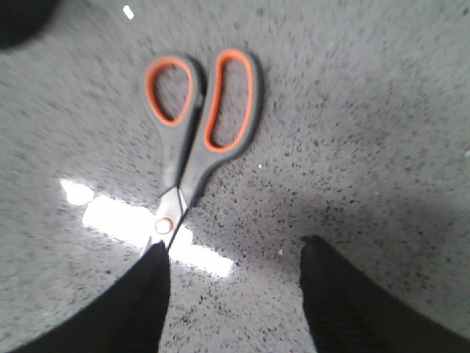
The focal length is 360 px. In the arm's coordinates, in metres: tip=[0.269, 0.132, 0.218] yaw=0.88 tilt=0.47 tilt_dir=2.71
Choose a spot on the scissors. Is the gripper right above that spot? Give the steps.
Scissors: at (192, 154)
Where the gripper would land: (260, 235)
Offset right in the picture ≈ -0.041 m
Offset up in the picture ≈ 0.051 m
Picture right, in the arm's axes = (cos(yaw), sin(yaw)) = (cos(0.88), sin(0.88)) = (0.637, 0.771)
Picture up, in the arm's axes = (-sin(yaw), cos(yaw)) = (-0.771, 0.637)
Move = offset right * picture right + offset up * picture up = -0.041 * (0.637, 0.771) + 0.051 * (-0.771, 0.637) = (-0.065, 0.001) m
Target = tip + move = (0.269, 0.132) + (-0.065, 0.001) = (0.204, 0.133) m
Distance to move = sqrt((-0.065)^2 + 0.001^2) = 0.065 m
Lined up (within 0.02 m)? 0.065 >= 0.02, so no
